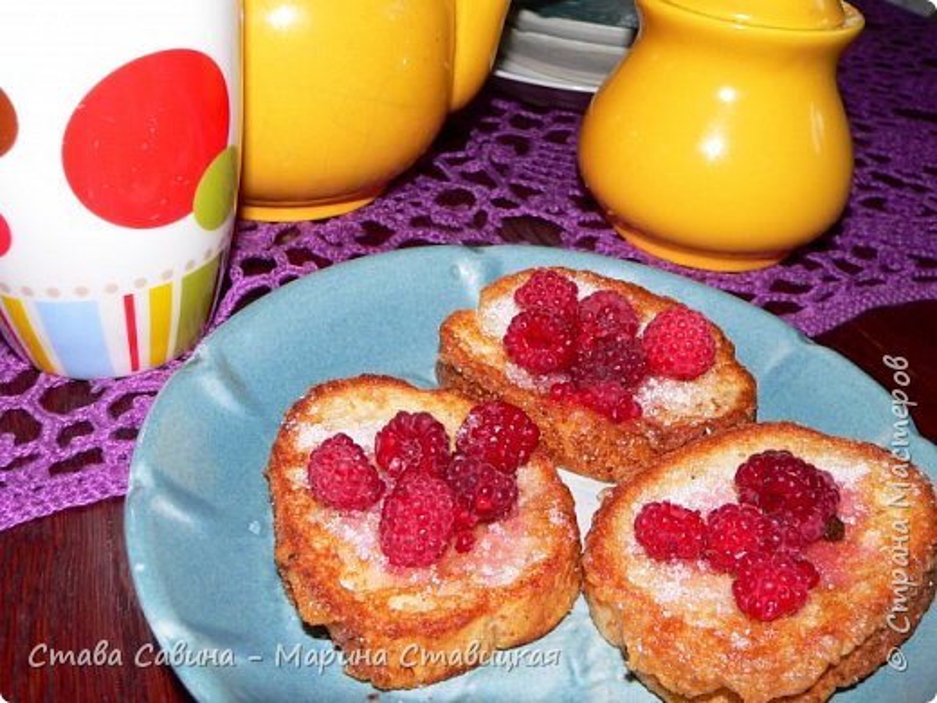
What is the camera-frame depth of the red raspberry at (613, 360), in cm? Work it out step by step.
Edge pixels: (571, 370), (646, 365)
Actual size parallel to the image plane ~ 2.3 cm
Size in the image = sqrt((646 - 571)**2 + (370 - 365)**2) = 75 px
Focal length ~ 810 px
Distance = focal length * actual size / size in the image = 810 * 2.3 / 75 = 24.8 cm
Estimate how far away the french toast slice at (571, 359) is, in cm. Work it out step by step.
Edge pixels: (440, 325), (755, 415)
Actual size parallel to the image plane ~ 10.4 cm
Size in the image = sqrt((755 - 440)**2 + (415 - 325)**2) = 328 px
Distance = focal length * actual size / size in the image = 810 * 10.4 / 328 = 25.7 cm
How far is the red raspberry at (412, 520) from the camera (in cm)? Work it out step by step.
Edge pixels: (414, 472), (414, 568)
Actual size parallel to the image plane ~ 2.4 cm
Size in the image = 568 - 472 = 96 px
Distance = focal length * actual size / size in the image = 810 * 2.4 / 96 = 20.2 cm
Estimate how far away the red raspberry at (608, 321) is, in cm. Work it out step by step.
Edge pixels: (578, 319), (639, 319)
Actual size parallel to the image plane ~ 2.0 cm
Size in the image = 639 - 578 = 61 px
Distance = focal length * actual size / size in the image = 810 * 2.0 / 61 = 26.6 cm
